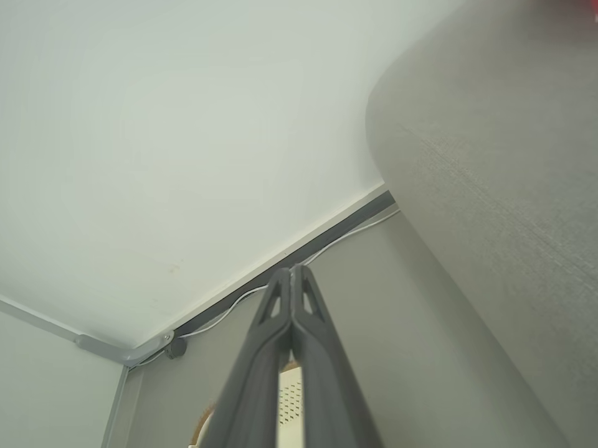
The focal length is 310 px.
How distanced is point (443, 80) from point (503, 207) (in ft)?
0.569

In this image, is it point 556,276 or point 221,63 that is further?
point 221,63

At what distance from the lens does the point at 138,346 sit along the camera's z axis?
3.201ft

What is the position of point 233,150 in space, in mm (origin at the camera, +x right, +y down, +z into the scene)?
(-139, -155, 655)

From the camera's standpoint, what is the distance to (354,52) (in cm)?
58.8

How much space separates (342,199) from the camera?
2.561 ft

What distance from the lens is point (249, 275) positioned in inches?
34.04

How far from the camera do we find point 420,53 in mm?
406

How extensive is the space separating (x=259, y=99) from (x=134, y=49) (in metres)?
0.224

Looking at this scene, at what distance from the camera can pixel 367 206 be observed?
2.616 ft

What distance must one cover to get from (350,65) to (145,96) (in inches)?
15.08

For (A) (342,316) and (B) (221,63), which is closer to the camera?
(B) (221,63)

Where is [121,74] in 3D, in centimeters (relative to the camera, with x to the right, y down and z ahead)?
(-31.3, -26.2, 54.1)

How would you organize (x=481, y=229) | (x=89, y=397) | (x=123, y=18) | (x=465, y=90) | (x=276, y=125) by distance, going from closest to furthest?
(x=481, y=229) < (x=465, y=90) < (x=123, y=18) < (x=276, y=125) < (x=89, y=397)

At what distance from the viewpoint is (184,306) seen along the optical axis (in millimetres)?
907

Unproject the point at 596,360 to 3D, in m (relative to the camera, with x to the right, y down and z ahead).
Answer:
(0.163, 0.075, 0.162)

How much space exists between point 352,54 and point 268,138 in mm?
220

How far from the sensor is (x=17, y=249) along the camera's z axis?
693mm

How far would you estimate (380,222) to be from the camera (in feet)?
2.584

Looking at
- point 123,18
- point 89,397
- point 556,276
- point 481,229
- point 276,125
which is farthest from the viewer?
point 89,397

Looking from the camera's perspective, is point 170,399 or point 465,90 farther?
point 170,399

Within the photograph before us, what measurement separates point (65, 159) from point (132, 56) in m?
0.254

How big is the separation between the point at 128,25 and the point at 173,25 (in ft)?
0.237
